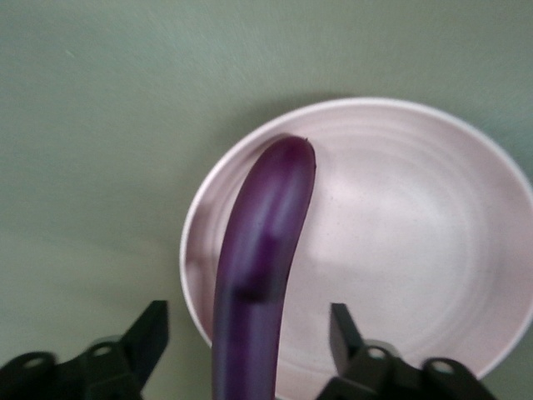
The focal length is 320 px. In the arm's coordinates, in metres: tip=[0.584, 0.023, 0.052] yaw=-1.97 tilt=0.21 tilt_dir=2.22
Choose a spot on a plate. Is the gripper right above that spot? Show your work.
Plate: at (417, 237)
Going straight down, the gripper lands at: (248, 325)
Offset right in the picture: about 0.094 m
Offset up in the picture: about 0.032 m
Picture right, in the arm's axes = (cos(yaw), sin(yaw)) = (cos(-1.97), sin(-1.97)) = (-0.389, -0.921)
Picture up, in the arm's axes = (-sin(yaw), cos(yaw)) = (0.921, -0.389)
Move = offset right * picture right + offset up * picture up = 0.094 * (-0.389, -0.921) + 0.032 * (0.921, -0.389) = (-0.007, -0.099) m
Target = tip + move = (0.584, 0.023) + (-0.007, -0.099) = (0.577, -0.076) m
Distance to move = sqrt((-0.007)^2 + (-0.099)^2) = 0.099 m
Lined up (within 0.02 m)? 0.099 >= 0.02, so no
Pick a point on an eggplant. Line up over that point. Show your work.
Eggplant: at (267, 217)
Going straight down, the gripper lands at: (248, 325)
Offset right in the picture: about 0.010 m
Offset up in the picture: about 0.056 m
Picture right, in the arm's axes = (cos(yaw), sin(yaw)) = (cos(-1.97), sin(-1.97)) = (-0.389, -0.921)
Picture up, in the arm's axes = (-sin(yaw), cos(yaw)) = (0.921, -0.389)
Move = offset right * picture right + offset up * picture up = 0.010 * (-0.389, -0.921) + 0.056 * (0.921, -0.389) = (0.048, -0.031) m
Target = tip + move = (0.584, 0.023) + (0.048, -0.031) = (0.632, -0.008) m
Distance to move = sqrt(0.048^2 + (-0.031)^2) = 0.057 m
Already lined up (within 0.02 m)? 0.057 >= 0.02, so no
